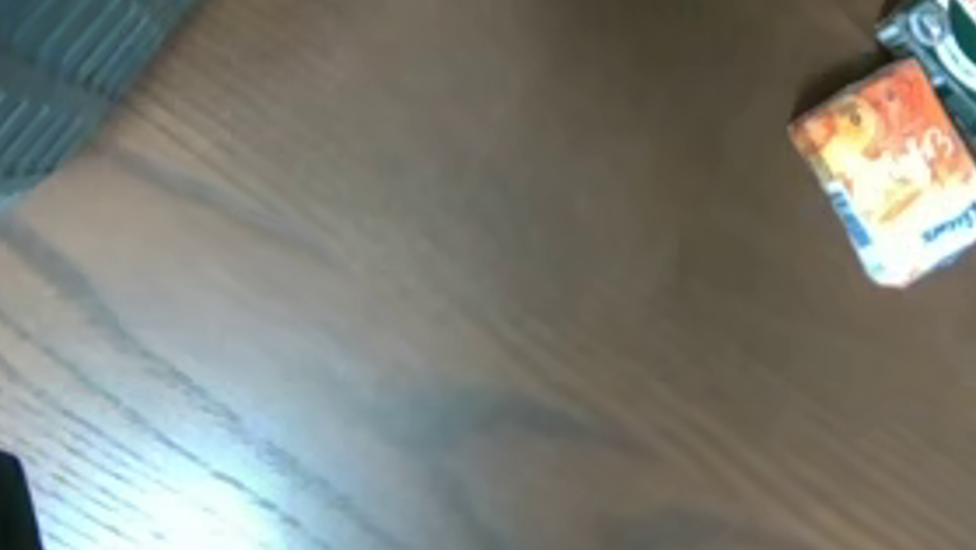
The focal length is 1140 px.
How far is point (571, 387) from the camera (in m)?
0.433
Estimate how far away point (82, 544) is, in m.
0.400
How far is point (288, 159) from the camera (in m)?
0.427
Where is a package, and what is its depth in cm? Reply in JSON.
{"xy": [883, 145], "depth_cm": 43.1}
